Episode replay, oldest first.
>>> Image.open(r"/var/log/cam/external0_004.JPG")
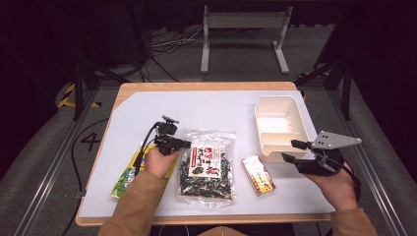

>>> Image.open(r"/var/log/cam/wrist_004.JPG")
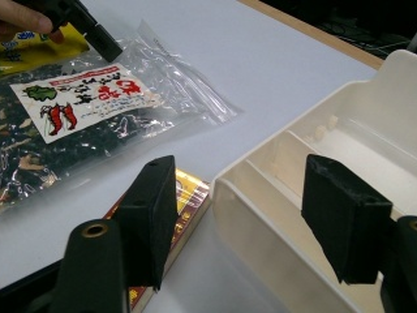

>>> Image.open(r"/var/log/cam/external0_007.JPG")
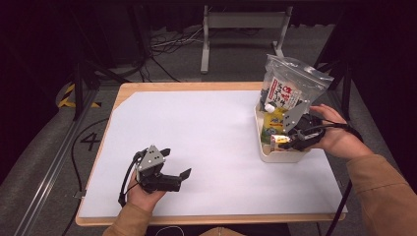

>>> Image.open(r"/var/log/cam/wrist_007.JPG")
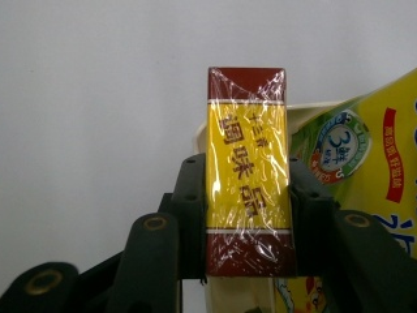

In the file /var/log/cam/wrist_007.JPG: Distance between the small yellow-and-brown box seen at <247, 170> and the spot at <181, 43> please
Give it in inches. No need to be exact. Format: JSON {"result_in": 7}
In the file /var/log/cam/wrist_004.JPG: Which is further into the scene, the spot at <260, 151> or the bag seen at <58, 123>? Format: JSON {"result": "bag seen at <58, 123>"}
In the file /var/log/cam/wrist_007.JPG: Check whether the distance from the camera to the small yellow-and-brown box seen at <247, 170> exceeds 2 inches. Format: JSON {"result": true}
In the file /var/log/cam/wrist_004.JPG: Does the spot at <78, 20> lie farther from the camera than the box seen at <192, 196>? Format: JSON {"result": true}
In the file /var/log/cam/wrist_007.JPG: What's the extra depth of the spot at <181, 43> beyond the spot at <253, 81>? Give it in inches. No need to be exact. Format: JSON {"result_in": 5}
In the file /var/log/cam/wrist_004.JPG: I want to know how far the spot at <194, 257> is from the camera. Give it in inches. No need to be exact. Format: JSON {"result_in": 9}
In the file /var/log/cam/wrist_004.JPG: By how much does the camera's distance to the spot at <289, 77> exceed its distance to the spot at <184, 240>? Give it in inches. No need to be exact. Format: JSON {"result_in": 6}
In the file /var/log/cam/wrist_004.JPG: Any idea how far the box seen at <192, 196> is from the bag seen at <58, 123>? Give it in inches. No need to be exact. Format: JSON {"result_in": 6}
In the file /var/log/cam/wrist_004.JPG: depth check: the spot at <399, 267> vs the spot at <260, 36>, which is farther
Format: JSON {"result": "spot at <260, 36>"}
